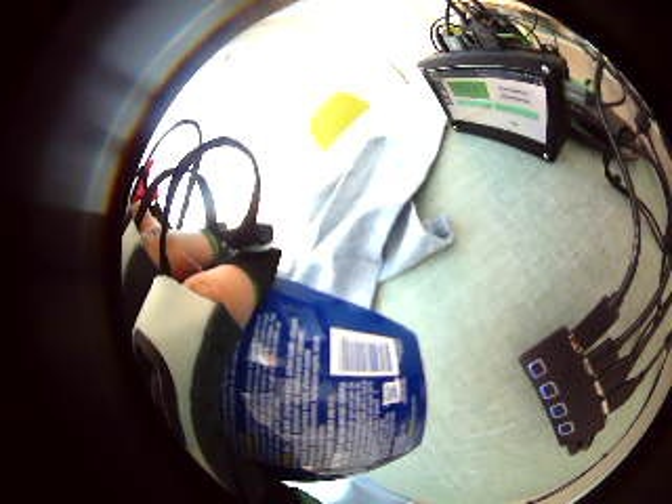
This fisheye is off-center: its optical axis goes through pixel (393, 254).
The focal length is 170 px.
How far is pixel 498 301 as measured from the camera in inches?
4.50

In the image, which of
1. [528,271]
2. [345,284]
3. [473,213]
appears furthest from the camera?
[345,284]

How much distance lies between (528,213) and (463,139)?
0.118 m

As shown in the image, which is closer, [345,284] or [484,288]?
[484,288]

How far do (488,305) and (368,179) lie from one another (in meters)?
0.237

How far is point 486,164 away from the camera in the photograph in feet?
0.457

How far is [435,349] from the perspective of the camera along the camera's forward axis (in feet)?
0.460

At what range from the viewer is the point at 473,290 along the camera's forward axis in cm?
13.0

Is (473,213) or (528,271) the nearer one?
(528,271)

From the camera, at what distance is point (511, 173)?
0.121 metres

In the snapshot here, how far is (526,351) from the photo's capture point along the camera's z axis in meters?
0.088

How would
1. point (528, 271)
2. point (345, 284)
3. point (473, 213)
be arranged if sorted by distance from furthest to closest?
point (345, 284)
point (473, 213)
point (528, 271)

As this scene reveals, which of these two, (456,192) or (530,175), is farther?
(456,192)

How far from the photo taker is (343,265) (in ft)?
0.663

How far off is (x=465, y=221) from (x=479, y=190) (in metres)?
0.035

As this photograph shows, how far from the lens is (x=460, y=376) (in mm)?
117

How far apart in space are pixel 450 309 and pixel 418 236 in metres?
0.070

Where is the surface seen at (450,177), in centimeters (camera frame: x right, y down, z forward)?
(6.0, -8.2, 16.7)

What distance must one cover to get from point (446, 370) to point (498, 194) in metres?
0.165

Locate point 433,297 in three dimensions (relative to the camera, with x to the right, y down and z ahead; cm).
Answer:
(3.7, 4.0, 15.5)

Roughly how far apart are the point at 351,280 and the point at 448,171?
17.2cm

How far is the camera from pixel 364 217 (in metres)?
0.179

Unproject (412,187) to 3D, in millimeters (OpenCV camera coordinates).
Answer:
(20, -71, 176)
